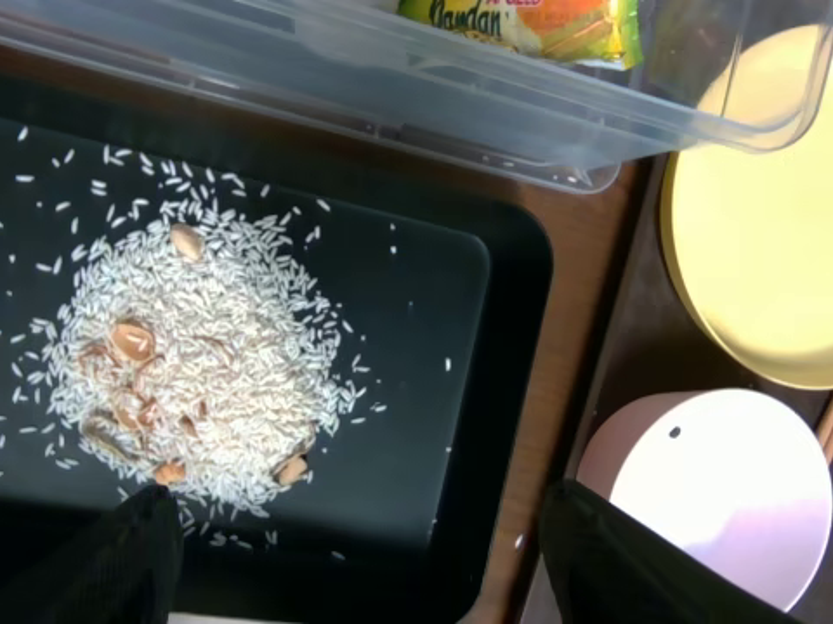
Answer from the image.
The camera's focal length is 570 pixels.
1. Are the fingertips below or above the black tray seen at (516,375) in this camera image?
below
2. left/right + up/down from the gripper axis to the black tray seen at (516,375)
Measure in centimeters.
7.2 centimeters right / 6.3 centimeters down
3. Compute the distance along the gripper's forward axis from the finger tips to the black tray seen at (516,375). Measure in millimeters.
142 millimeters
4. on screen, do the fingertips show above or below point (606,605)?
above
